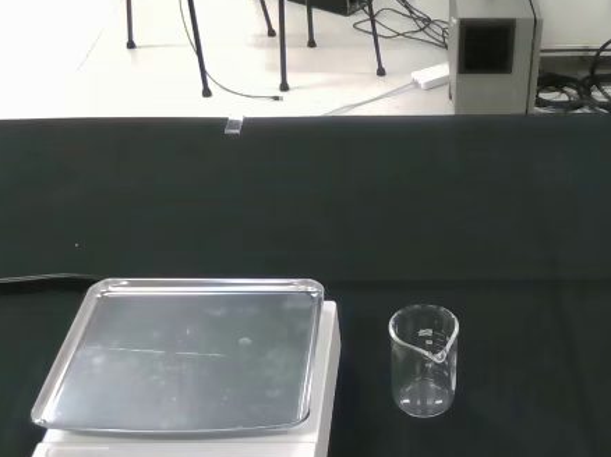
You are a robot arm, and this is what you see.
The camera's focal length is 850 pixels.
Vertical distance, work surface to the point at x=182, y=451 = 2.3 inches.
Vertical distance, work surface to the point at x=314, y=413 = 2.2 inches.
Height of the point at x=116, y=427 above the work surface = 2.8 inches.
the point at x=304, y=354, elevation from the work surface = 2.8 inches.
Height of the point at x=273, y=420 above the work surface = 2.8 inches.
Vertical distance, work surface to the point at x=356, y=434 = 0.0 inches.
